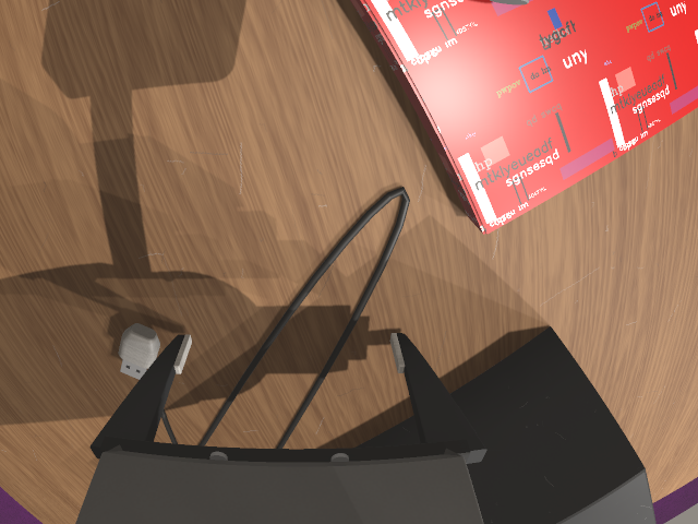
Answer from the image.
Depth comparison of the USB stick at column 137, row 349 and the spot at column 289, row 415: the farther is the spot at column 289, row 415.
The direct distance between the USB stick at column 137, row 349 and the spot at column 598, row 515 works out to 20.3 centimetres.
Looking through the camera, the spot at column 145, row 30 is about 11.3 centimetres away.
The camera is separated from the spot at column 82, row 38 by 11.0 centimetres.
The depth of the spot at column 448, row 2 is 10.3 centimetres.
The distance from the camera to the spot at column 75, row 28 is 10.8 centimetres.
